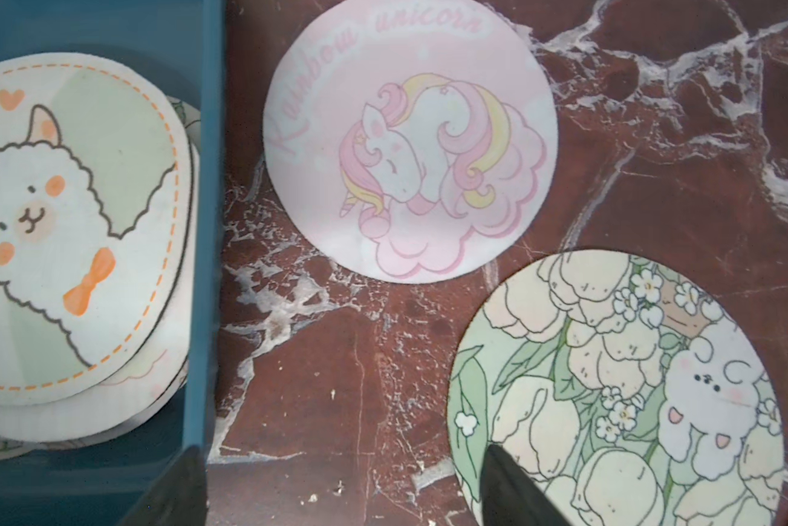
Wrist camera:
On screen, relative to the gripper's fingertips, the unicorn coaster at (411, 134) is higher.
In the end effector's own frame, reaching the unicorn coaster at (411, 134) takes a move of 0.04 meters right, 0.03 meters up and 0.19 meters forward.
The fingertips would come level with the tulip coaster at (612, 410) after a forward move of 0.10 meters.
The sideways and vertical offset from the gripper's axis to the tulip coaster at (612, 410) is 0.15 meters right and 0.10 meters down.
